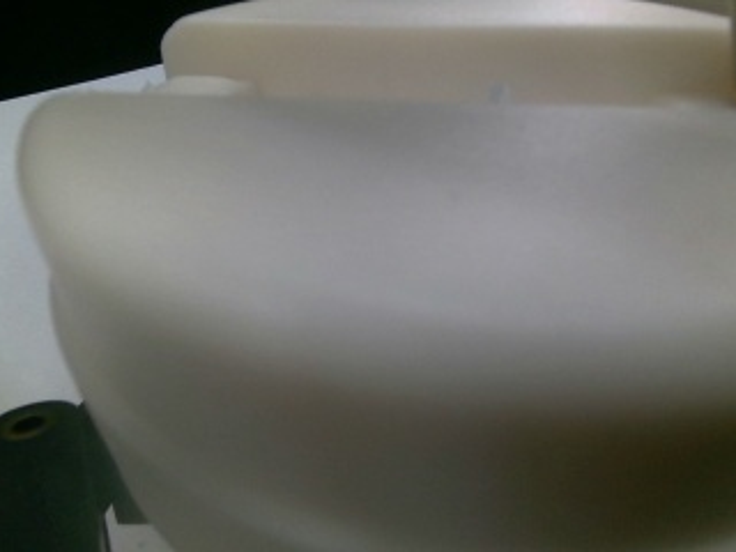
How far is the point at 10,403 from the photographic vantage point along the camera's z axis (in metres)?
0.16

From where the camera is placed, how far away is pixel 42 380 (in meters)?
0.16

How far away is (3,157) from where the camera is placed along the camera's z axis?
0.28 meters

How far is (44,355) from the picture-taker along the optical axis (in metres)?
0.17

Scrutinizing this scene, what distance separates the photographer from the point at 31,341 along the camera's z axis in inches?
6.96

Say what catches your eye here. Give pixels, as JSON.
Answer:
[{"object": "white moulded container", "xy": [465, 286]}]

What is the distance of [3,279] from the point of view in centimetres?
20.3

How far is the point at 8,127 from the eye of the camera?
0.32 metres

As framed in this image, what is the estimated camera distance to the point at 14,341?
17.7cm
